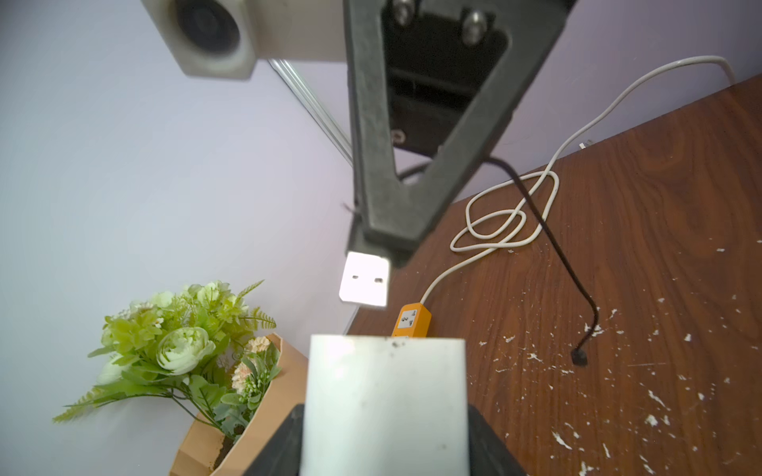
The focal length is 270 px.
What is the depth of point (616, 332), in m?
0.274
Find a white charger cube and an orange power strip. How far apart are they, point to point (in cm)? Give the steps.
White charger cube: at (385, 395), depth ≈ 7.4 cm
Orange power strip: at (410, 321), depth ≈ 44.8 cm
Offset in the image plane ≈ 8.0 cm
Depth offset = 44.8 - 7.4 = 37.4 cm
Distance = sqrt(offset in the image plane^2 + depth offset^2) = sqrt(8.0^2 + 37.4^2) = 38.2 cm
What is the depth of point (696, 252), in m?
0.274
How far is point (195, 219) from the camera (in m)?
0.485
